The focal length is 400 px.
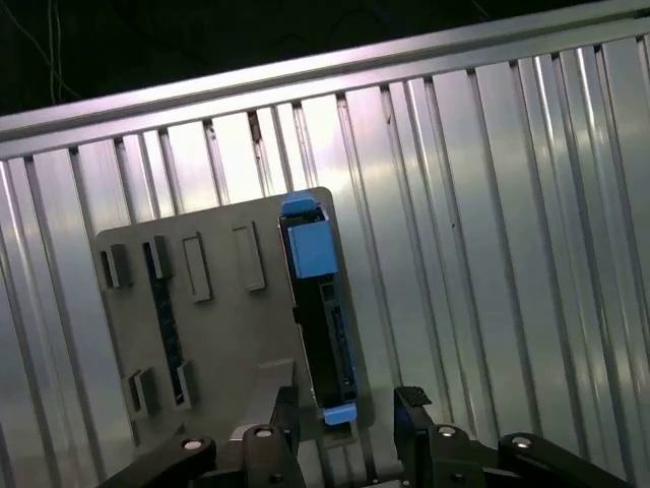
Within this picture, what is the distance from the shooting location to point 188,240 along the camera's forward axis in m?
0.338

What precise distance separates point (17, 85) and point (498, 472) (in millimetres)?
1514

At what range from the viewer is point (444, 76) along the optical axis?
359 millimetres

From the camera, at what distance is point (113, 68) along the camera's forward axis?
1.174 m

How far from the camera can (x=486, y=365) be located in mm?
369

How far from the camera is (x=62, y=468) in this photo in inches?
14.12

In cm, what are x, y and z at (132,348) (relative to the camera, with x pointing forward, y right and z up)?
(34.8, -16.5, -8.6)

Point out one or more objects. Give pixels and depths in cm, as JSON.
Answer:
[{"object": "disk", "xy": [320, 316], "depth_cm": 20.4}]

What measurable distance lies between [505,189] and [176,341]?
32.0cm

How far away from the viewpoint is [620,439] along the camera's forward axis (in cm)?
37.6

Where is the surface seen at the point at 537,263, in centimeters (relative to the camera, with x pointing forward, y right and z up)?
(36.7, 19.7, -1.4)

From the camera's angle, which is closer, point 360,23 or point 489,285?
point 489,285

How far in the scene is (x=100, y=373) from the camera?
1.172 feet

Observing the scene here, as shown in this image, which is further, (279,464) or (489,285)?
(489,285)

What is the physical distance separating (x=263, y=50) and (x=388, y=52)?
0.956m

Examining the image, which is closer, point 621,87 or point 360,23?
point 621,87

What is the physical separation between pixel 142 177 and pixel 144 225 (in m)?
0.043

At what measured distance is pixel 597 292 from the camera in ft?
1.223
